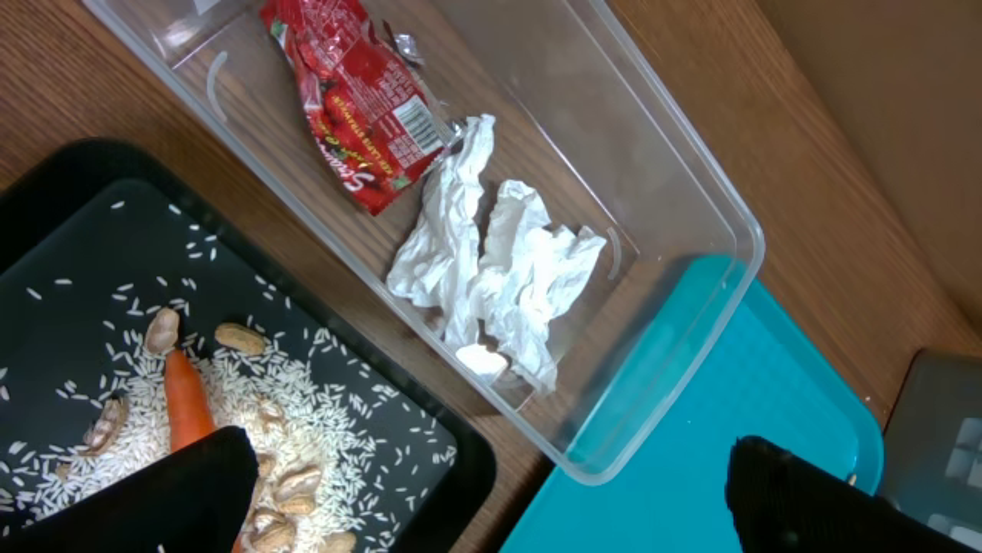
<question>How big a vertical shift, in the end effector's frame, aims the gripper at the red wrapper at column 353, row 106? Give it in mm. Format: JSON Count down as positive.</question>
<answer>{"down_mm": -35}</answer>
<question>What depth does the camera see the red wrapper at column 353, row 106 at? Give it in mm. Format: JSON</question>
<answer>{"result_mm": 281}</answer>
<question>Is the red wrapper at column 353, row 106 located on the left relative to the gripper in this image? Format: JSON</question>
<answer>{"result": true}</answer>
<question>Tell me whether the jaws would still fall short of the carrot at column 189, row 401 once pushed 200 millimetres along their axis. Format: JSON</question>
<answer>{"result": false}</answer>
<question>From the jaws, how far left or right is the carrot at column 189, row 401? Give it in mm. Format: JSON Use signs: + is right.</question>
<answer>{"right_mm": -150}</answer>
